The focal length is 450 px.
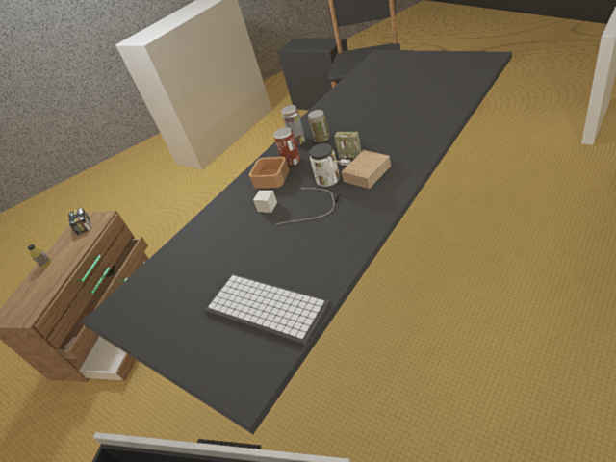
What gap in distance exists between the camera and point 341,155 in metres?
1.536

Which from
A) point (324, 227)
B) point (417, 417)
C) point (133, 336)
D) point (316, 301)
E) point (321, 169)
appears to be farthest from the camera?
point (417, 417)

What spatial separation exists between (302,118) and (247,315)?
3.213 feet

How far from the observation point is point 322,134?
1.620m

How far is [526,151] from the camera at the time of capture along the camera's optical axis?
2.604 meters

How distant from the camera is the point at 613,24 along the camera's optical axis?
220.0 centimetres

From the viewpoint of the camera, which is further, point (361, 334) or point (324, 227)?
point (361, 334)

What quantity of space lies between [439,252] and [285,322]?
52.63 inches

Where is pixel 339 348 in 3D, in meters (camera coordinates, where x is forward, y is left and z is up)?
(1.930, -0.134, -0.503)

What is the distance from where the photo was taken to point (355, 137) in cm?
146.5

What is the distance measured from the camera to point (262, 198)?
1.393m

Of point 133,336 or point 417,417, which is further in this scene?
point 417,417

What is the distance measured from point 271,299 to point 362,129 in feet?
2.649

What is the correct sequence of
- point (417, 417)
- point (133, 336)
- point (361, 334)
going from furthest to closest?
point (361, 334), point (417, 417), point (133, 336)

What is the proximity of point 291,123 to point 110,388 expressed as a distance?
145.6 centimetres

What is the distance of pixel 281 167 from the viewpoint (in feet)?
4.916

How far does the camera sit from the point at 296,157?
156.3 cm

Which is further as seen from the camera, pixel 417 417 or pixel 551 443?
pixel 417 417

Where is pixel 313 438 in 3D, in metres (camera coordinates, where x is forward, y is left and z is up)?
(1.674, -0.020, -0.768)

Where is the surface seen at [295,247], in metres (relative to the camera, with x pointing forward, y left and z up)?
(1.264, 0.034, -0.047)

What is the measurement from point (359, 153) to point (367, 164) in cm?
11.4

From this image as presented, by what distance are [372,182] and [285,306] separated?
511mm

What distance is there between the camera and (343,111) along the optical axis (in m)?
1.786
